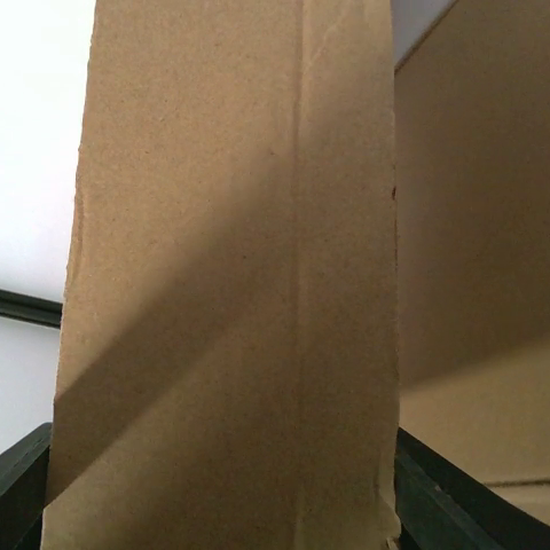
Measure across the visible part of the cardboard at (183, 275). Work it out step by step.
Real span ~ 5.8 cm
Opposite edges: (68, 275), (394, 275)
Span in the image = 394 - 68 = 326 px
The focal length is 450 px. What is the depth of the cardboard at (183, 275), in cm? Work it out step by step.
Depth = focal length * real span / span in the image = 450 * 5.8 / 326 = 8.0 cm
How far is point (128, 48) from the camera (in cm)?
8.6
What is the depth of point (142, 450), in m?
0.075
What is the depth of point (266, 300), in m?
0.078
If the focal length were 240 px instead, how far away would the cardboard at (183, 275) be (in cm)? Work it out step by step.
Depth = focal length * real span / span in the image = 240 * 5.8 / 326 = 4.3 cm
